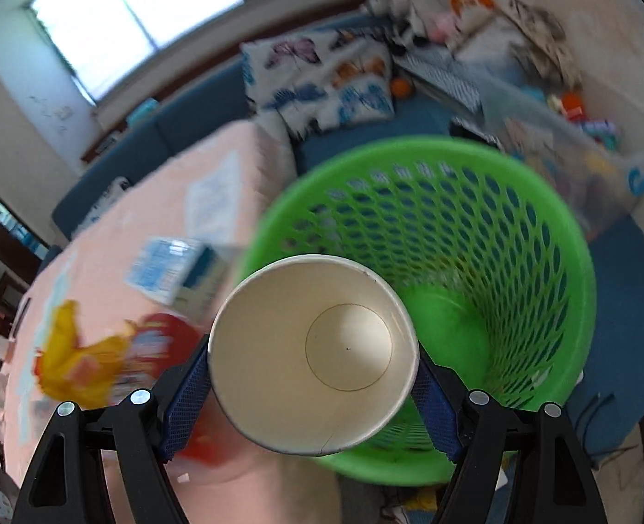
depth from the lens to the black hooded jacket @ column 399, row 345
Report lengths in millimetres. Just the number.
no black hooded jacket in view
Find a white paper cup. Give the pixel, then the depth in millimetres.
column 313, row 359, 121 mm
